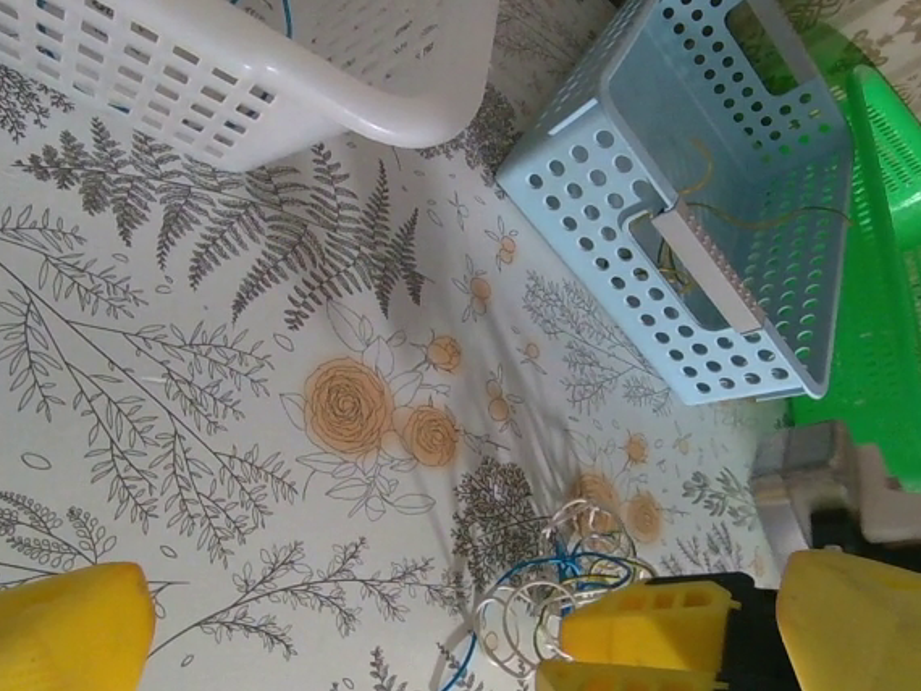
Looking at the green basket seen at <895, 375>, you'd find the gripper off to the left in this shot.
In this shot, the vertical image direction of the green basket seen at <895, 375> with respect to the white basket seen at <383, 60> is down.
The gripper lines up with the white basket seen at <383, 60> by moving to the left.
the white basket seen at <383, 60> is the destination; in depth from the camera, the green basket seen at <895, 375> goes closer
